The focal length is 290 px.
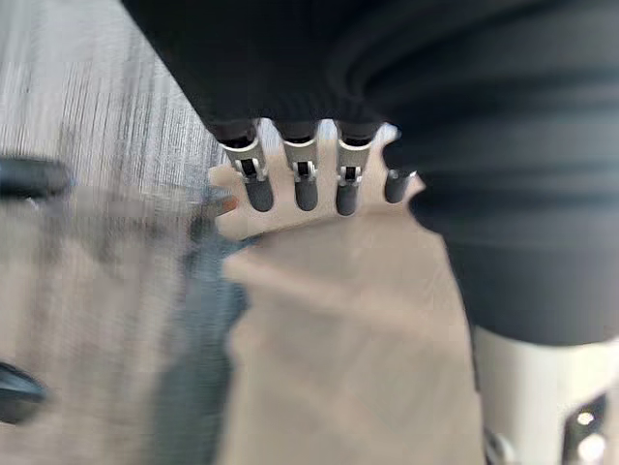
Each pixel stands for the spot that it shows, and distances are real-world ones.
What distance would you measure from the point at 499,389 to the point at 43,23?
744 mm

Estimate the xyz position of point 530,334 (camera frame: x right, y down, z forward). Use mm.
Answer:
(47, 20, 64)

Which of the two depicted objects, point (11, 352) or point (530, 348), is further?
point (11, 352)

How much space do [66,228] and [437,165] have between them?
0.64 meters

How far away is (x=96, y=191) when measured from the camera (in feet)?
1.70

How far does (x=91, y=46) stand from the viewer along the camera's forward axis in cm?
48.4

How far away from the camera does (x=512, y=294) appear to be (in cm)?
6.3

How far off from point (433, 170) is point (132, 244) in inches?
23.58

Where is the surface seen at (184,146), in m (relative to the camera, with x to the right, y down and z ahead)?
(-0.245, -0.174, 0.539)

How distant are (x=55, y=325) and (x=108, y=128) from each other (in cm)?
35.3

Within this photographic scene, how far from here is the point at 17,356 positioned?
482 millimetres

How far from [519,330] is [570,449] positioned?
35mm

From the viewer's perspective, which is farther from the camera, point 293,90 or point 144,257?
point 144,257

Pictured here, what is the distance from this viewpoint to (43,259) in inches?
19.62

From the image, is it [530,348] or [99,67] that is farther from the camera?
[99,67]

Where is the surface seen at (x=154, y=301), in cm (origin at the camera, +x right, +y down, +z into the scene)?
(-30.9, 11.4, 55.4)

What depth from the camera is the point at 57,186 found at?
1.600ft

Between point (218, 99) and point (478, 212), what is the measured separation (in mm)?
73

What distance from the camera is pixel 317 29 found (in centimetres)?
5.8

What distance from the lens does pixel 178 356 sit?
0.57m

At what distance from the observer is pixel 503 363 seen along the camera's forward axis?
0.07 m
